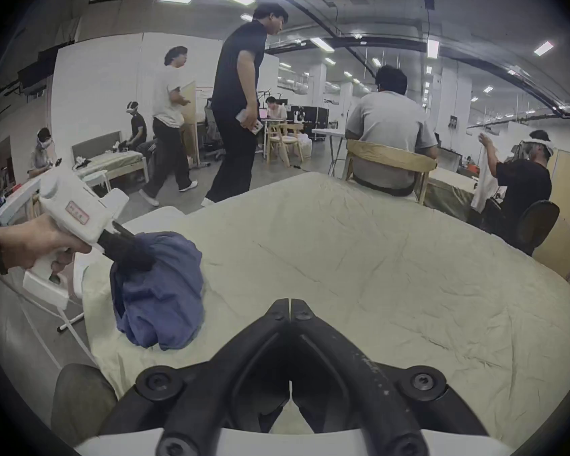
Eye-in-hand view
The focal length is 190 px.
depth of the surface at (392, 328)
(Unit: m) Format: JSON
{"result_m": 0.281}
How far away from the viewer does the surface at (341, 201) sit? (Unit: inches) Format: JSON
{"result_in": 29.0}
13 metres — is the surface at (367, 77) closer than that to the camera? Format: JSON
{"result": true}
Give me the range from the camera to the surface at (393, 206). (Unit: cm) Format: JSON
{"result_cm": 71.9}
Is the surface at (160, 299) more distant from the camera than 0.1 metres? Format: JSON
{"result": true}
